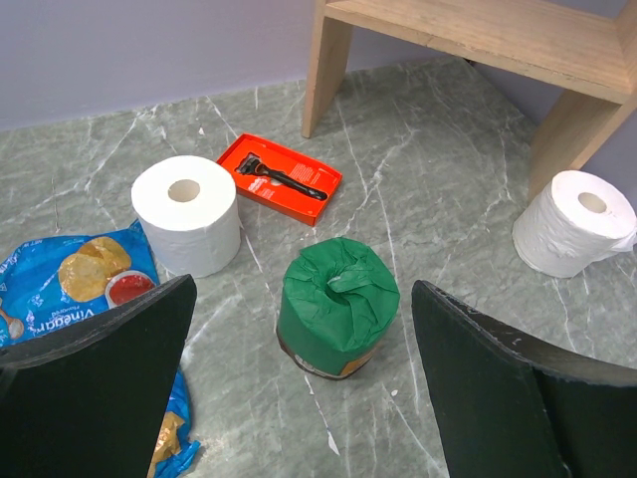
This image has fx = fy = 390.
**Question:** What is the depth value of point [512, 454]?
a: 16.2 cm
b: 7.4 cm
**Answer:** b: 7.4 cm

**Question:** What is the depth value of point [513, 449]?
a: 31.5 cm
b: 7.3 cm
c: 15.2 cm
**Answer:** b: 7.3 cm

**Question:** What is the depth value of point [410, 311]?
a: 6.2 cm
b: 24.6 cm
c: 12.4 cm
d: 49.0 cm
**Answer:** d: 49.0 cm

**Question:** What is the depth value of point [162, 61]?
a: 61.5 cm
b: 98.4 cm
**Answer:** a: 61.5 cm

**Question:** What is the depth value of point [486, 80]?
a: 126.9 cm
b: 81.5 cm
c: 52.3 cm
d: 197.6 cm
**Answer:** b: 81.5 cm

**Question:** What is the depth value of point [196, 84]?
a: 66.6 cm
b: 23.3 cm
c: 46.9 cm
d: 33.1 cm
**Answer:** a: 66.6 cm

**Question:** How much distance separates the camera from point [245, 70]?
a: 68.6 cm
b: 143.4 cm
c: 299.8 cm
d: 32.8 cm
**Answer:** a: 68.6 cm

